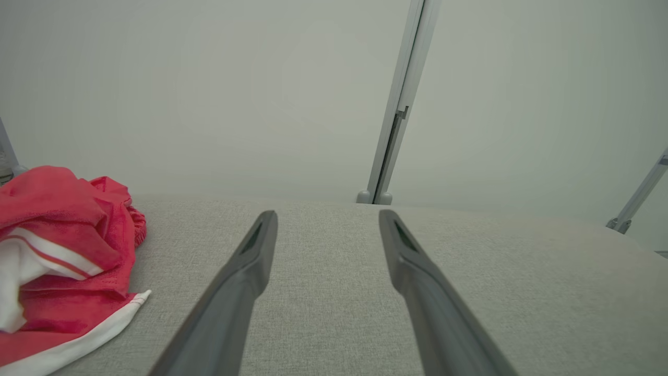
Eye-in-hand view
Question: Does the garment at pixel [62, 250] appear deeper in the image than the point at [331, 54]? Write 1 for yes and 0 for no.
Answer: 0

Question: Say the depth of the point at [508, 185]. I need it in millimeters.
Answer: 846 mm.

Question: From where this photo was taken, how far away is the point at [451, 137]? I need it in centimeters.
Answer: 74.2 cm.

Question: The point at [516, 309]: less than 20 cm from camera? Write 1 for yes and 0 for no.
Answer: 0

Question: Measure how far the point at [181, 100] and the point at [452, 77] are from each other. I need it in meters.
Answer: 0.690 m.

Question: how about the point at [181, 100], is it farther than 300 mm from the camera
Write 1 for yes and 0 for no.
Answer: 1

